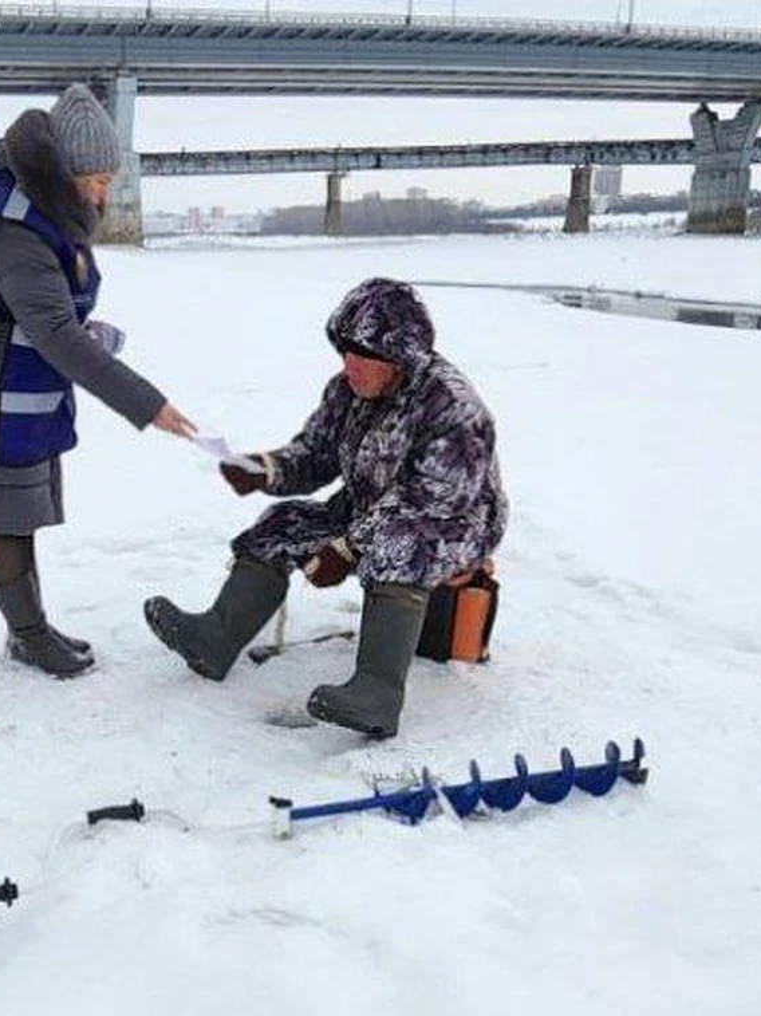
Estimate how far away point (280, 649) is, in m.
3.293
